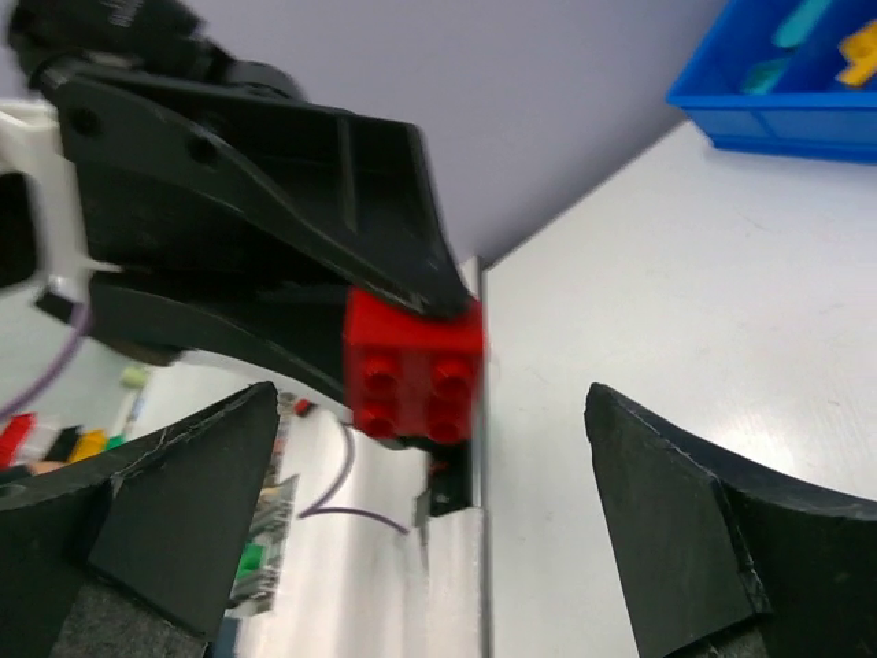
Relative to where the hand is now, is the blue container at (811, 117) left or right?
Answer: Right, as far as I can tell.
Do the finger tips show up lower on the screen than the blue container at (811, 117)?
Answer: Yes.
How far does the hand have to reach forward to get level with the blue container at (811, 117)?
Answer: 0.31 m forward.
